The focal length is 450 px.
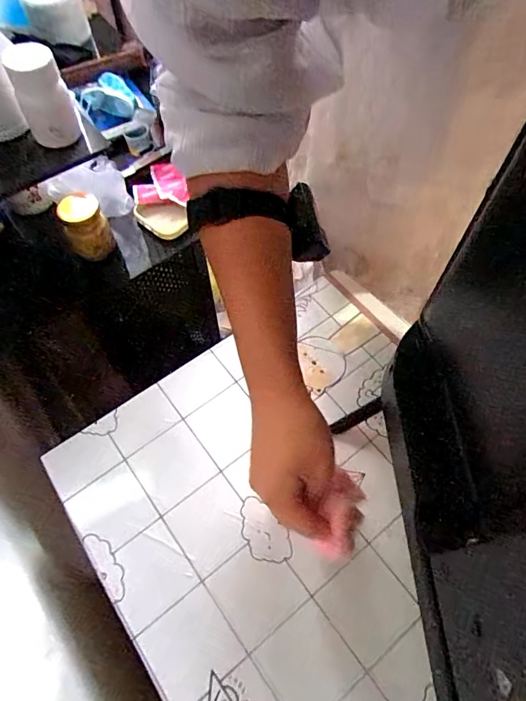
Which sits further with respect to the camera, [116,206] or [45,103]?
[116,206]

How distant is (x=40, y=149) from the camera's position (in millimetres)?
367

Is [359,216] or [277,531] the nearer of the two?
[277,531]

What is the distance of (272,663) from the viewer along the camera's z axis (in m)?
0.413

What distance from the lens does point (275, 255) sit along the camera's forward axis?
37.0 cm

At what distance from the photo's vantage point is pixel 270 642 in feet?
1.383

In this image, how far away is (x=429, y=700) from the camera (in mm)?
396

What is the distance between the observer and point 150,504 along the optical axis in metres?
0.480

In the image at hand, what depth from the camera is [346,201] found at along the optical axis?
23.11 inches

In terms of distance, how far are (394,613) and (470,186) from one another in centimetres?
44.7

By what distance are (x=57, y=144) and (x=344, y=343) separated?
380 millimetres

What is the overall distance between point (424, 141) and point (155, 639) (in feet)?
1.825

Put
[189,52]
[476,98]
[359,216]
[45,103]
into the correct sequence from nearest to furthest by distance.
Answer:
[189,52] < [45,103] < [476,98] < [359,216]

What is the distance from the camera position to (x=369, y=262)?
2.211ft

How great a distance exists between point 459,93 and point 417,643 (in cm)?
50.6

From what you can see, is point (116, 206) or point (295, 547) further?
point (116, 206)

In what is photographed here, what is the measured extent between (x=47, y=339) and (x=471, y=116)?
641 millimetres

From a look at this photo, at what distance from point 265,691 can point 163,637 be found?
10.5 centimetres

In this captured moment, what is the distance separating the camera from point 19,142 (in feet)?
1.192

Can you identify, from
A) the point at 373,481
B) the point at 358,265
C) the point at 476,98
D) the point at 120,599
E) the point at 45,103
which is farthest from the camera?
the point at 358,265

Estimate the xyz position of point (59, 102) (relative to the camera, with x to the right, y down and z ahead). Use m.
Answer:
(-0.157, -0.191, 0.344)

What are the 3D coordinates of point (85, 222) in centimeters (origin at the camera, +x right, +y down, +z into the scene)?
(-21.1, -15.2, 53.0)

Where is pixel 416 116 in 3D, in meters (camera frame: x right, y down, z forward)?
(0.154, -0.234, 0.446)
